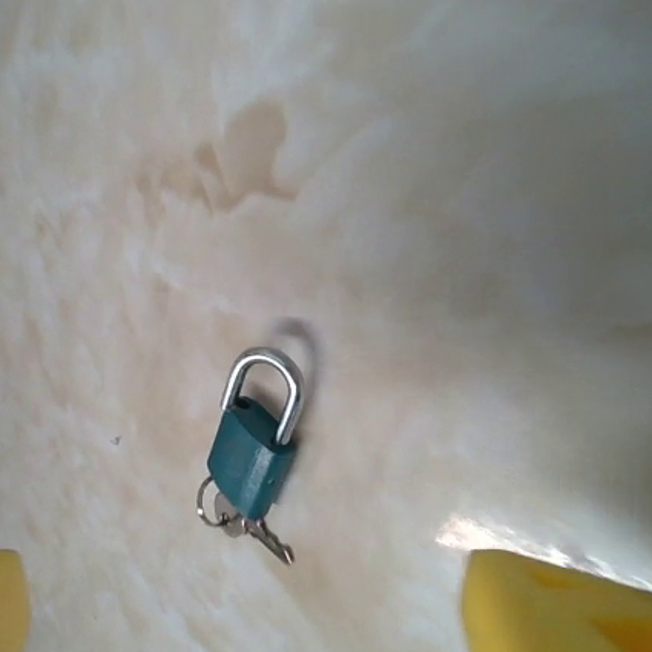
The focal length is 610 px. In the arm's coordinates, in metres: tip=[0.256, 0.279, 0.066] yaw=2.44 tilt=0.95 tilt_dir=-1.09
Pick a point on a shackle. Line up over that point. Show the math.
Shackle: at (266, 382)
Going straight down, the gripper lands at: (447, 499)
Gap right in the image ≈ -0.057 m
Gap up in the image ≈ 0.016 m
Image right, in the arm's axes = (cos(yaw), sin(yaw)) = (cos(2.44), sin(2.44)) = (-0.764, 0.645)
Image up, in the arm's axes = (-sin(yaw), cos(yaw)) = (-0.645, -0.764)
Move = gap right · image right + gap up · image up = -0.057 · (-0.764, 0.645) + 0.016 · (-0.645, -0.764) = (0.033, -0.049) m
Goal = tip + move = (0.256, 0.279) + (0.033, -0.049) = (0.289, 0.230) m
Distance to move = √(0.033² + (-0.049)²) = 0.059 m
Lined up already (within 0.02 m)? 0.059 ≥ 0.02, so no
